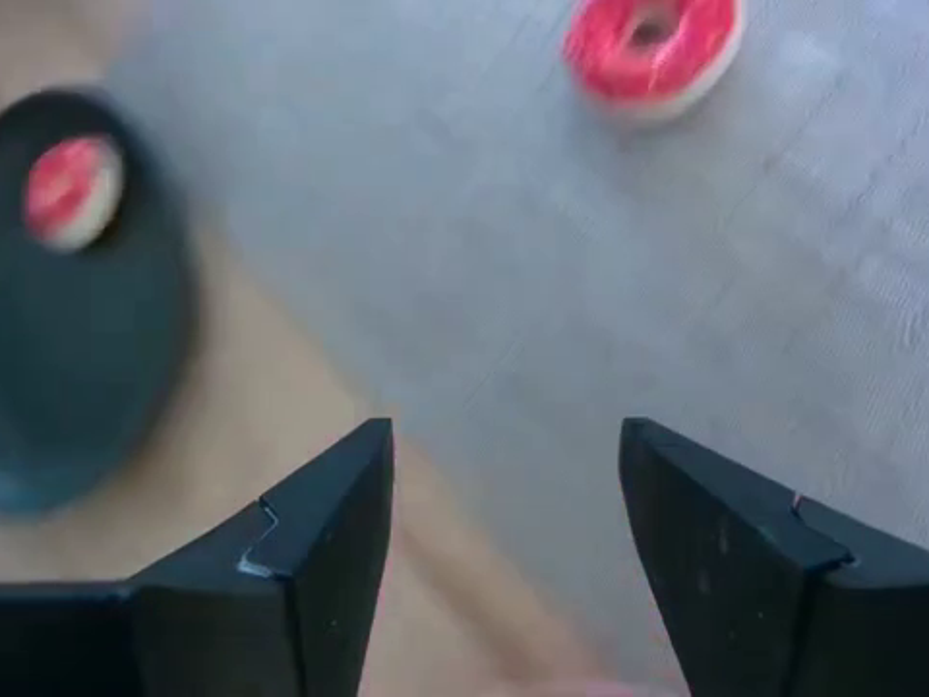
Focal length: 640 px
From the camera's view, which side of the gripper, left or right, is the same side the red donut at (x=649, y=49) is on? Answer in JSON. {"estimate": "right"}
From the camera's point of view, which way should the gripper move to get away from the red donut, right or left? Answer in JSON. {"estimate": "left"}
